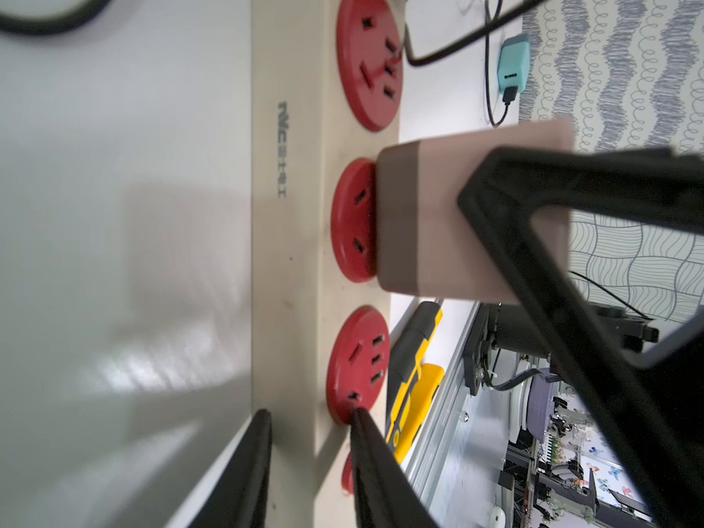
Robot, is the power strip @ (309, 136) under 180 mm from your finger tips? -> yep
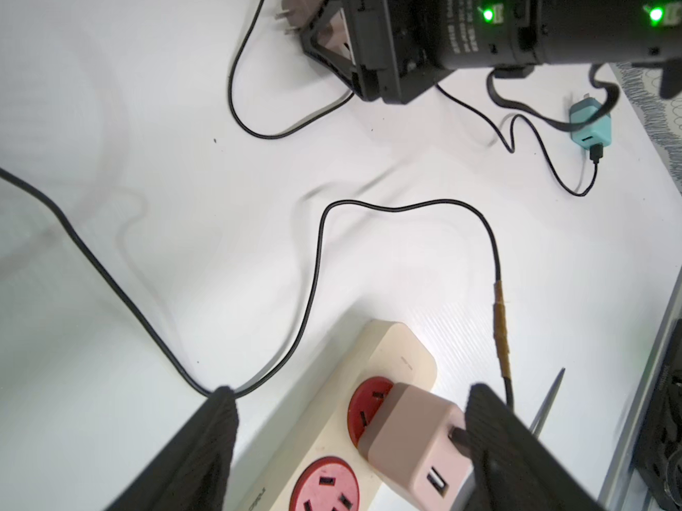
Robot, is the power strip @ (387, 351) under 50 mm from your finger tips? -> nope
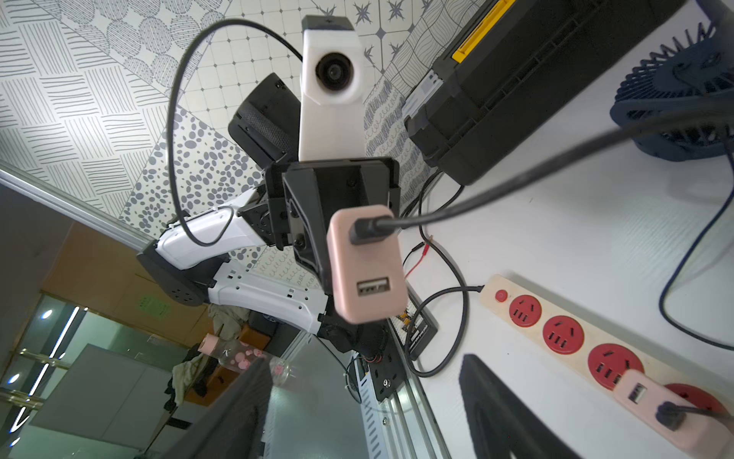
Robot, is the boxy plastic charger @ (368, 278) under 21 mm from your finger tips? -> nope
